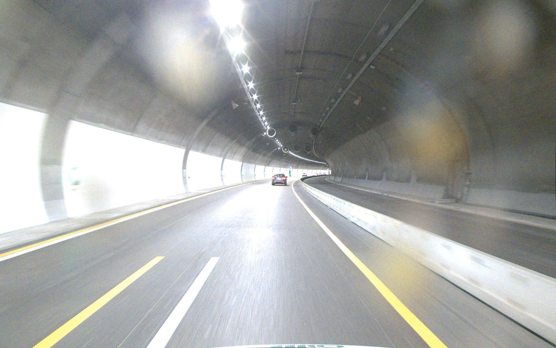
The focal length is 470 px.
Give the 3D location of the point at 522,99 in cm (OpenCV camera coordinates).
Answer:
(916, -259, 1783)

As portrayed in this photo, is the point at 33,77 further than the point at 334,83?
No

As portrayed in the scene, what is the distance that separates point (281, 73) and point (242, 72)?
458 cm

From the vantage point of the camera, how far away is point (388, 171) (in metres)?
43.0

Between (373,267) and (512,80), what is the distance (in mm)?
13092

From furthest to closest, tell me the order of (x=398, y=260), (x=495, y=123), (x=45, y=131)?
1. (x=495, y=123)
2. (x=45, y=131)
3. (x=398, y=260)

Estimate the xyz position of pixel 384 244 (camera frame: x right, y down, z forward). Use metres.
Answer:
(2.23, 1.52, 10.18)

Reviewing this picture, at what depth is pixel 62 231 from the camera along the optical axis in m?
11.4

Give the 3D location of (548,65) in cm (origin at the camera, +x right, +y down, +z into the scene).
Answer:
(866, -328, 1524)

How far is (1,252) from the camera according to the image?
28.3ft

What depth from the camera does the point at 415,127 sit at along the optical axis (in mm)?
30859

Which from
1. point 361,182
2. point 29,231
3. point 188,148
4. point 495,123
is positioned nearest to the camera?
point 29,231

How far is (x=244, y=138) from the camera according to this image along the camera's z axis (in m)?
59.1

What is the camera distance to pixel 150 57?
57.5 feet

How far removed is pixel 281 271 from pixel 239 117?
122 ft

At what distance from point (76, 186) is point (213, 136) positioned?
25.2 m

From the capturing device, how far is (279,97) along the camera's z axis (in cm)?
4200

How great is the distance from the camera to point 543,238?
11.5 meters

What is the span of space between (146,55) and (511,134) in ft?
49.3

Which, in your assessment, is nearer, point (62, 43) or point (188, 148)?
point (62, 43)

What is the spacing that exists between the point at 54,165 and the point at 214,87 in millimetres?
14846

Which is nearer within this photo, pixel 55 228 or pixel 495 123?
pixel 55 228

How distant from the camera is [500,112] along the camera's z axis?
1986cm
